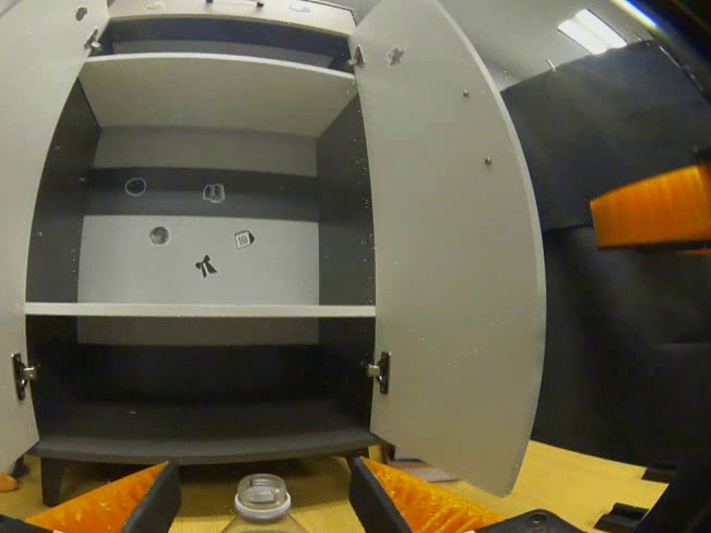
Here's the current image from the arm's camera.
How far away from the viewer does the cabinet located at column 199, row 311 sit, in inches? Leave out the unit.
14.5
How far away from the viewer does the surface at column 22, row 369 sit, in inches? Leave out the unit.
8.9
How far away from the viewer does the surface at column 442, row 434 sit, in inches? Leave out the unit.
12.7
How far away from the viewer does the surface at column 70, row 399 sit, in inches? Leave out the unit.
15.4
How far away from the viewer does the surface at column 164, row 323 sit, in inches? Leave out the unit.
22.1
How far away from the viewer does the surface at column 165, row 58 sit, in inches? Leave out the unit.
16.0
